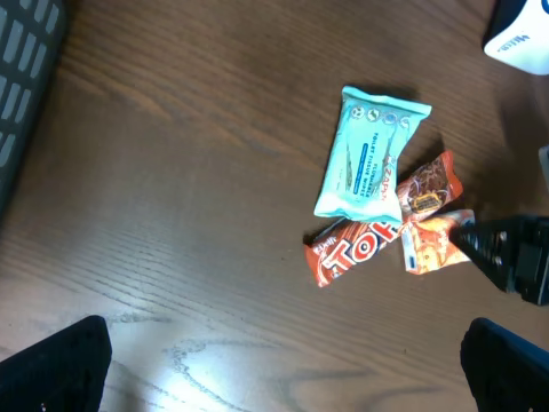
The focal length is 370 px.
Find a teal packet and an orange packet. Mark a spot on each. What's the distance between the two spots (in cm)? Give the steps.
Teal packet: at (381, 119), depth ~ 34.6 cm
Orange packet: at (345, 245), depth ~ 36.1 cm
Difference in the image plane ~ 12.2 cm
Depth difference = 36.1 - 34.6 = 1.5 cm
Straight-line distance = sqrt(difference in the image plane**2 + depth difference**2) = sqrt(12.2**2 + 1.5**2) = 12.3 cm
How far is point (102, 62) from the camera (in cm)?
33.5
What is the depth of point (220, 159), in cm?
35.9
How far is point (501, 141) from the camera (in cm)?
41.1
